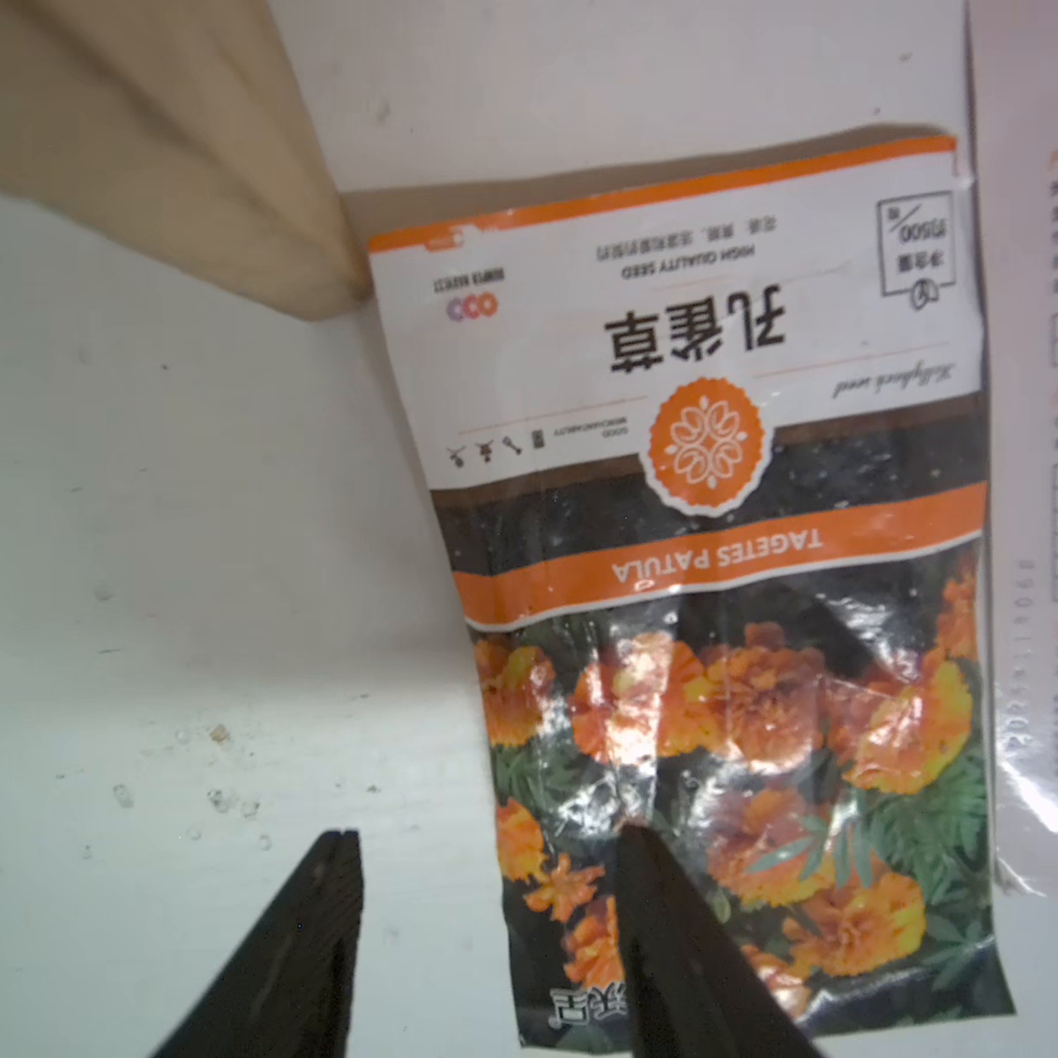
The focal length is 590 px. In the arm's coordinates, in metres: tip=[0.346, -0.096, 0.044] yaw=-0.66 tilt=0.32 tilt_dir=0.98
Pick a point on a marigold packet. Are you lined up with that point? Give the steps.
Marigold packet: at (687, 365)
Going straight down, the gripper lands at: (495, 752)
Error right in the image ≈ 0.037 m
Error up in the image ≈ 0.074 m
Image right, in the arm's axes = (cos(yaw), sin(yaw)) = (cos(-0.66), sin(-0.66)) = (0.790, -0.613)
Image up, in the arm's axes = (-sin(yaw), cos(yaw)) = (0.613, 0.790)
Move = error right × image right + error up × image up = 0.037 × (0.790, -0.613) + 0.074 × (0.613, 0.790) = (0.075, 0.036) m
Target = tip + move = (0.346, -0.096) + (0.075, 0.036) = (0.421, -0.060) m
Distance to move = √(0.075² + 0.036²) = 0.083 m
Lined up (within 0.02 m)? 0.083 ≥ 0.02, so no
